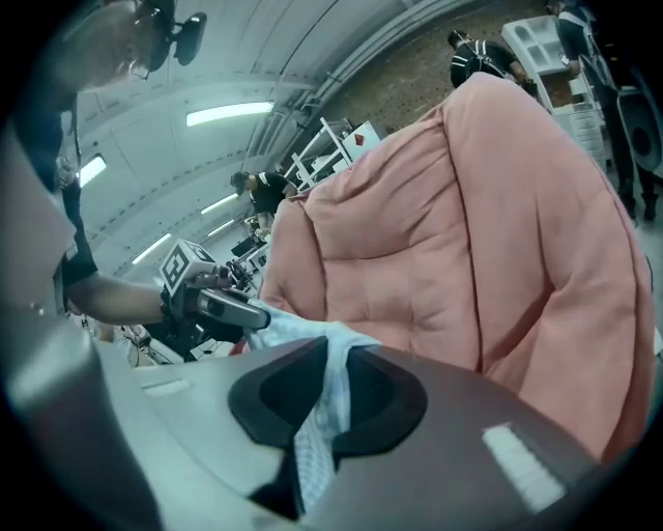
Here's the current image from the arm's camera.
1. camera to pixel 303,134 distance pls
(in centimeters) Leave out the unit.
285.2
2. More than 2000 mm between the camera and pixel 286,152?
Yes
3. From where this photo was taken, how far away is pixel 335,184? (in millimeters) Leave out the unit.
336
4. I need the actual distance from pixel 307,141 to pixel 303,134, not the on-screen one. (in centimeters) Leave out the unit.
20.4
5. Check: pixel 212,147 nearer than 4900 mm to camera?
Yes
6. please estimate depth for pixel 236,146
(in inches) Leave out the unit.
101.1
